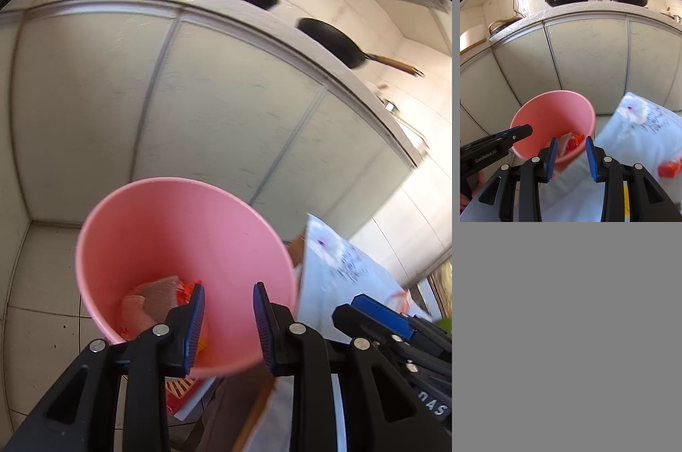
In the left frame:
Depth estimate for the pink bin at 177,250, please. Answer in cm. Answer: 32.3 centimetres
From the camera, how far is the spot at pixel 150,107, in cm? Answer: 40.3 centimetres
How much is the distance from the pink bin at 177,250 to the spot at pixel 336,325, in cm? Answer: 25.6 centimetres
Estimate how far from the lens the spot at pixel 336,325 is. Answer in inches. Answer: 4.5 inches
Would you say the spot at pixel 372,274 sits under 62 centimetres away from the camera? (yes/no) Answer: Yes
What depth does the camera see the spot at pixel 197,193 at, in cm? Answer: 26.8 centimetres
